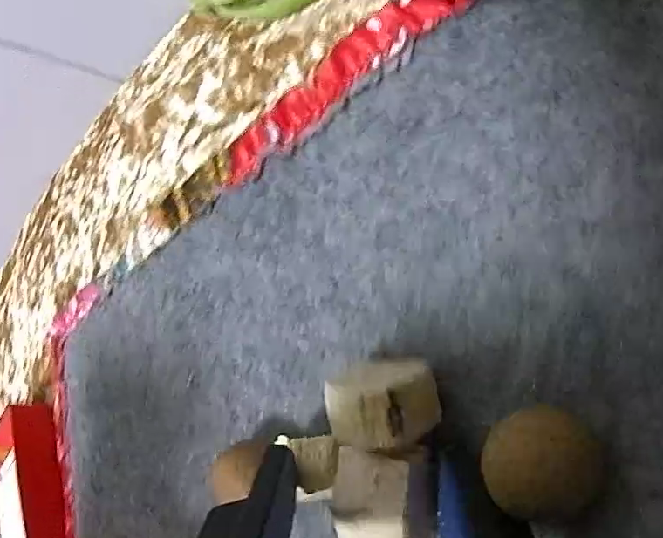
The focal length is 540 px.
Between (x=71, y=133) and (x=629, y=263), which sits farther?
(x=71, y=133)

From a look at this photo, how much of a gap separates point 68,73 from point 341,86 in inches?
8.71

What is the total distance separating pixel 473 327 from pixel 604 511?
4.7 centimetres

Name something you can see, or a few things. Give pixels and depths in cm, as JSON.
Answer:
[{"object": "pale chunk", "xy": [381, 511], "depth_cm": 10.3}]

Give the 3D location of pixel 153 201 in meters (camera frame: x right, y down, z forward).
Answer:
(-0.075, -0.029, 0.218)

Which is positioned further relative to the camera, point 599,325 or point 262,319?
point 262,319

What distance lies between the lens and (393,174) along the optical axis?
0.413 feet

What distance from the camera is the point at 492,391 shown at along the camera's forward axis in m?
0.105

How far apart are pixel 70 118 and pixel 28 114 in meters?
0.029

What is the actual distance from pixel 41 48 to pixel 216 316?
20.9cm

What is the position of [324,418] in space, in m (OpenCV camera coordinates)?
(-0.002, 0.038, 0.136)

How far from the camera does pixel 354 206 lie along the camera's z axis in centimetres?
13.4

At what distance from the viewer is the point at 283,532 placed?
3.84 inches

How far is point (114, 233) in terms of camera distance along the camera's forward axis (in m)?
0.243

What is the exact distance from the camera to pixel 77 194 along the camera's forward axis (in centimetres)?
30.2

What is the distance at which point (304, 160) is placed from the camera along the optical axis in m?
0.148

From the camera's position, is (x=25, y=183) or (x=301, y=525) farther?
(x=25, y=183)

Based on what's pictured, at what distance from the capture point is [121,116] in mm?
276
